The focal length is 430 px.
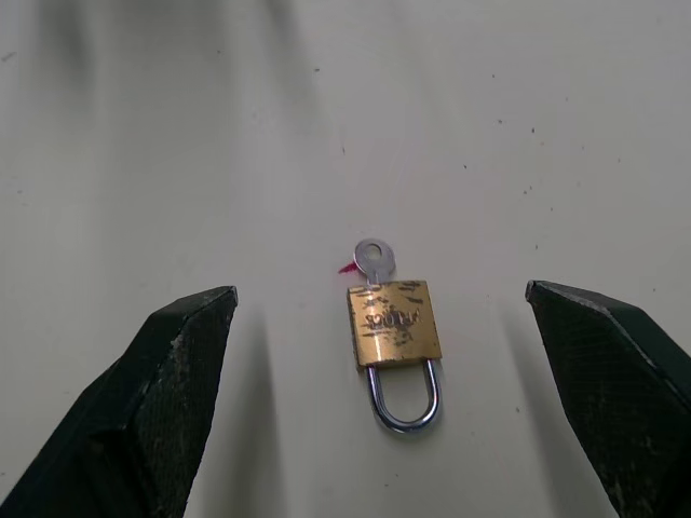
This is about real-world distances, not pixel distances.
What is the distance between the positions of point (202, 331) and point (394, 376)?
0.205 feet

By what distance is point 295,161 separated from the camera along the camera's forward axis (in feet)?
0.493

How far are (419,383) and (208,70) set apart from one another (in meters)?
0.137

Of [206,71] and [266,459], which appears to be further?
[206,71]

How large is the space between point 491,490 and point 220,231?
0.357 ft

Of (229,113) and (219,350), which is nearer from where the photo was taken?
(219,350)

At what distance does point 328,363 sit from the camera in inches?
4.84

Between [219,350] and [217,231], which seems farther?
[217,231]

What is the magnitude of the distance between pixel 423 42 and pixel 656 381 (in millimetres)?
160

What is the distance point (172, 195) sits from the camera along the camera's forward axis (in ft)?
0.463

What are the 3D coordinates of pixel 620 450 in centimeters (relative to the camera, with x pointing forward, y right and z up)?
(6.9, 4.6, -3.2)

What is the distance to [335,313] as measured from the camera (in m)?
0.129

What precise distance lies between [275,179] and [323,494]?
3.84 inches

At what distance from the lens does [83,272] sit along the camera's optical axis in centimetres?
12.8

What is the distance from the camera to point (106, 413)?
0.192 ft

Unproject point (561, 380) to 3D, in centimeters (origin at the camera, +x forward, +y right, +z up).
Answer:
(8.8, 4.6, -2.6)

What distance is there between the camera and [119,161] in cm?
14.5

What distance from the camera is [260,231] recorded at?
138 millimetres

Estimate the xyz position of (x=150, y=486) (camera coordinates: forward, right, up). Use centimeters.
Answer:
(6.2, -2.8, -3.4)

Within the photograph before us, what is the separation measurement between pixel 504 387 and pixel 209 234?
10.1cm

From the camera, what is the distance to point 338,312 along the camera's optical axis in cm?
12.9
